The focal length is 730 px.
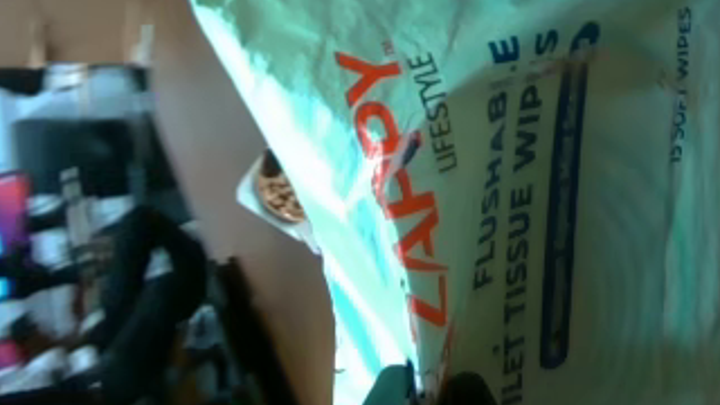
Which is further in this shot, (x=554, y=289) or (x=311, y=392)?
(x=311, y=392)

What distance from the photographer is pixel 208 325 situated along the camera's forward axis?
0.555 m

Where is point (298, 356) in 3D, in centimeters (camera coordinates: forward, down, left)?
(45.4, 9.1, 3.5)

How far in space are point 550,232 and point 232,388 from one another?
421 mm

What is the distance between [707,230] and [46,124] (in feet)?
13.582

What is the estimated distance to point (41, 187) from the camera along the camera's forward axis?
3239 millimetres

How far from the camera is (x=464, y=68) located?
0.081 meters

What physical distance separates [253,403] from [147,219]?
2.029 meters

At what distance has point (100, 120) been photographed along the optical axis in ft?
12.829

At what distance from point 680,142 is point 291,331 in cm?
38.6

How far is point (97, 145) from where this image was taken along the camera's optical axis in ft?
12.735

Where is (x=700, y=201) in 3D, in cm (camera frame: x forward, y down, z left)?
(10.0, 0.0, -4.9)

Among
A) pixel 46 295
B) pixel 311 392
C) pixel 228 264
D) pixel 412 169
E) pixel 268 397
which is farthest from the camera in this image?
pixel 46 295

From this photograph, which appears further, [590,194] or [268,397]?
[268,397]

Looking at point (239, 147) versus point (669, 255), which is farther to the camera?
point (239, 147)

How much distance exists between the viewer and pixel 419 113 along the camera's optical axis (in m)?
0.081

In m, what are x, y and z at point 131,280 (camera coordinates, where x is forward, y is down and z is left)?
(2.317, 0.228, 0.679)

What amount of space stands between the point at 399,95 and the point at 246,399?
420 mm

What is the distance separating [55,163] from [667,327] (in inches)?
158.90

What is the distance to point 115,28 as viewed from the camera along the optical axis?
916 mm

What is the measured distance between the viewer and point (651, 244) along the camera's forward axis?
0.322 ft

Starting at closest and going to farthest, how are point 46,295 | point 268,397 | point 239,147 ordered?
point 268,397 < point 239,147 < point 46,295

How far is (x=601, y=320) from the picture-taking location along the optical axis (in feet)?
0.318
